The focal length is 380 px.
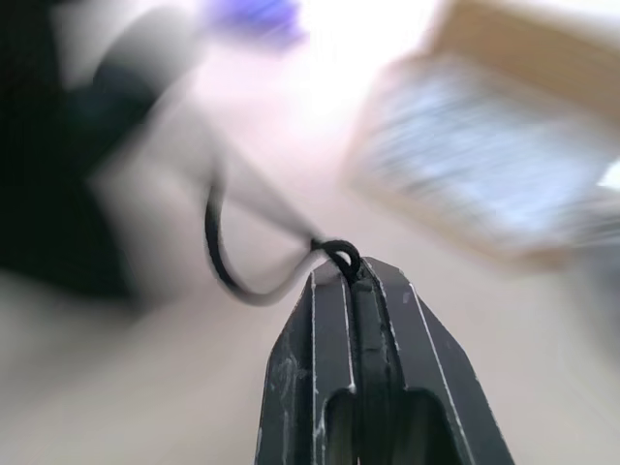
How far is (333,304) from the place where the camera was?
0.070 meters

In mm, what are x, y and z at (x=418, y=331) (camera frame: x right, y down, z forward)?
(19, 17, 64)

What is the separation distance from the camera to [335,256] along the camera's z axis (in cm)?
9.1

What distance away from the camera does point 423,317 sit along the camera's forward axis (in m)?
0.067

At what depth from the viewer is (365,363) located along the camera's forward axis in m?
0.062

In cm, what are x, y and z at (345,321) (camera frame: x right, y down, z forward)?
(0.7, 1.5, 6.7)

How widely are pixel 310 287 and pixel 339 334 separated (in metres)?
0.015

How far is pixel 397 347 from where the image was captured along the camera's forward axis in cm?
6.1

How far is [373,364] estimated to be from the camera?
0.062m

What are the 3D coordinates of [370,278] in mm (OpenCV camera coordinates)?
(14, 10, 80)

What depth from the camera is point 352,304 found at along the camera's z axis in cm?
7.3

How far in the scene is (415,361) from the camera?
5.9 cm

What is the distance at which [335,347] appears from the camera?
0.062m

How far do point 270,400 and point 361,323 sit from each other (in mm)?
21
